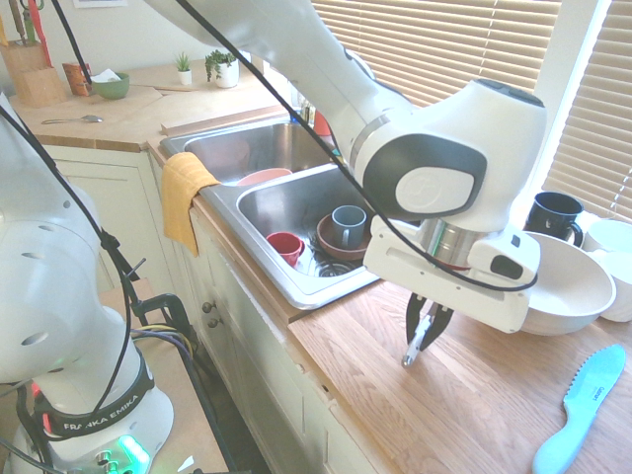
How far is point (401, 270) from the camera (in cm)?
48.2
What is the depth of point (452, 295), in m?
0.459
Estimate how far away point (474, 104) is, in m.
0.332
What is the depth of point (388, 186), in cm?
33.3
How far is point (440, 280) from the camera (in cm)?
45.9
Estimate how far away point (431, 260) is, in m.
0.443
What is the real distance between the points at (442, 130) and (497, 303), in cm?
21.4
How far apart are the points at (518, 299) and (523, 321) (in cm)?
2.9
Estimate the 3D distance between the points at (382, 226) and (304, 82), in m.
0.188
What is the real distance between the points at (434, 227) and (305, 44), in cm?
22.0
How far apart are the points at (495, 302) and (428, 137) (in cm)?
21.7
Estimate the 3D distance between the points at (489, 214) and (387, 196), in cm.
11.4
